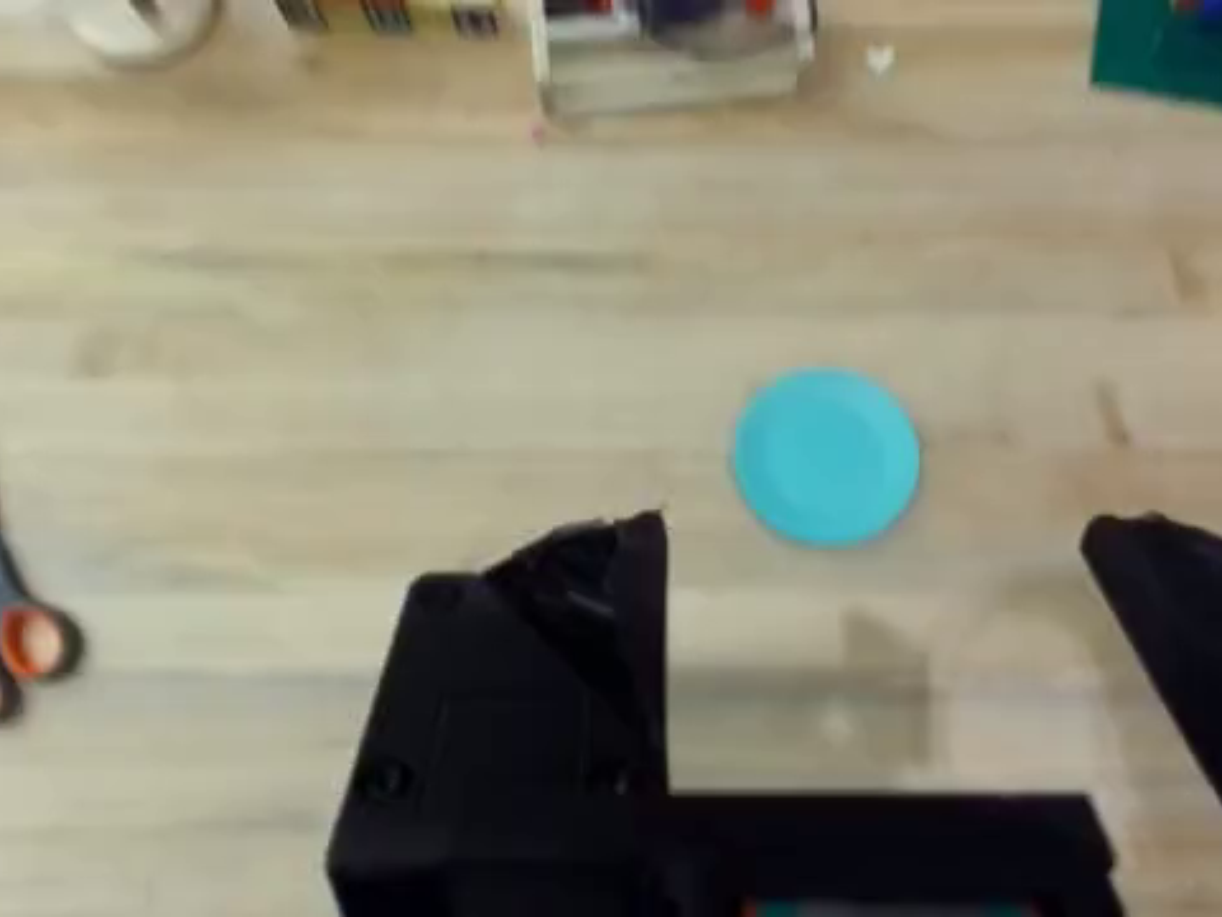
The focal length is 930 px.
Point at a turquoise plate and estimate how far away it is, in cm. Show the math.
Position in the image: (826, 459)
Edge pixels: (734, 457), (920, 457)
Size in pixels = 920 - 734 = 186 px
Real size ≈ 11.5 cm
Distance = focal length × real size / size in pixels = 930 × 11.5 / 186 = 57.5 cm
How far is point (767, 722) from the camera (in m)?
0.54
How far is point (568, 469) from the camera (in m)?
0.58
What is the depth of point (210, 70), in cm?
65.2
